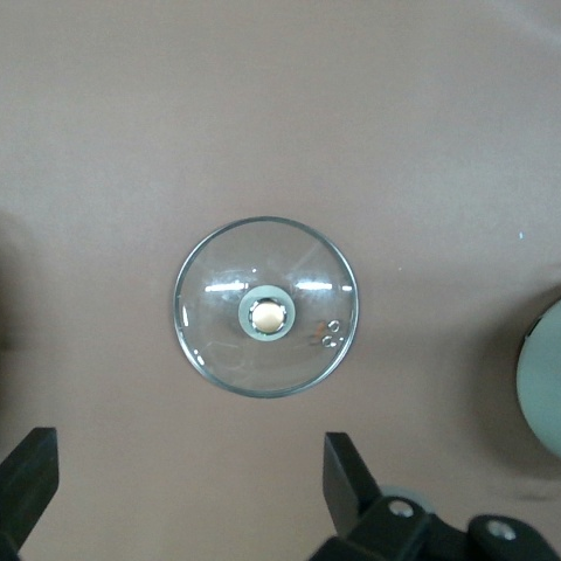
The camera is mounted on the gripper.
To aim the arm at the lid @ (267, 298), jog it 6.6 centimeters to the right and 1.3 centimeters up.
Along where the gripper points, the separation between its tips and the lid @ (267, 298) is 38.5 centimeters.
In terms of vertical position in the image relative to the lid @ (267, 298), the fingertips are further down.
